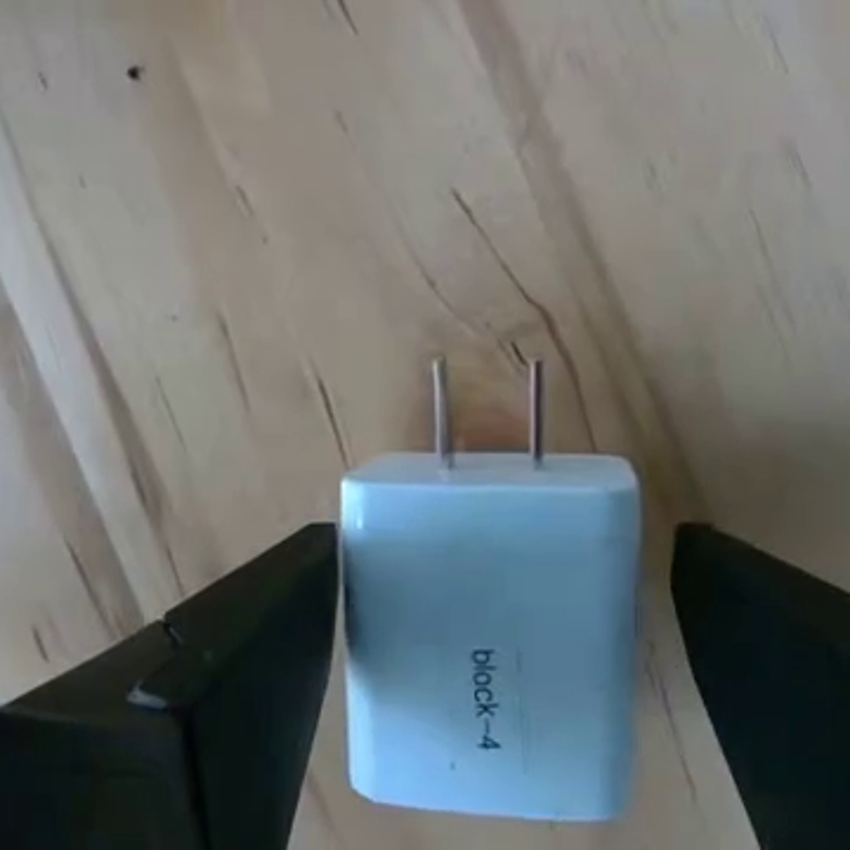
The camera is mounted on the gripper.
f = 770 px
I need to move sideways to line up with the white plug block at <492, 636>, and the move is 0.5 cm to the left.
From the viewpoint of this photo, the white plug block at <492, 636> is 9.5 cm away.
